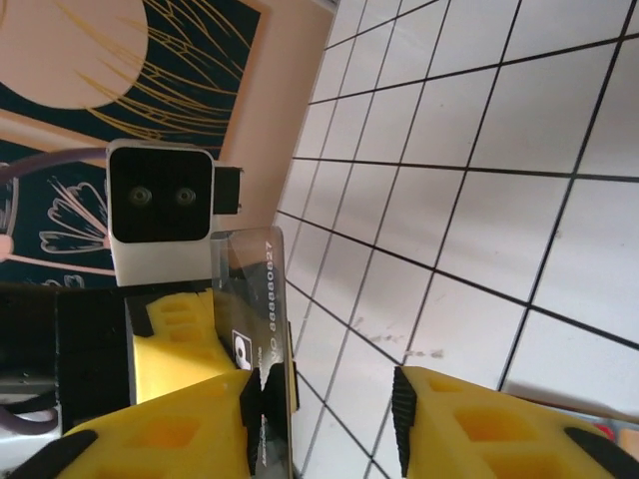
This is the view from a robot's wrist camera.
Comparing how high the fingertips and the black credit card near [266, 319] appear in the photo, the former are lower.
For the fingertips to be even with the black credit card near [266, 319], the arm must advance 8 millimeters.
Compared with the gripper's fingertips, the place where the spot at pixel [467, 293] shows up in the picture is higher.
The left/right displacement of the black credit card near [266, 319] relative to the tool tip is 15 millimeters to the left.
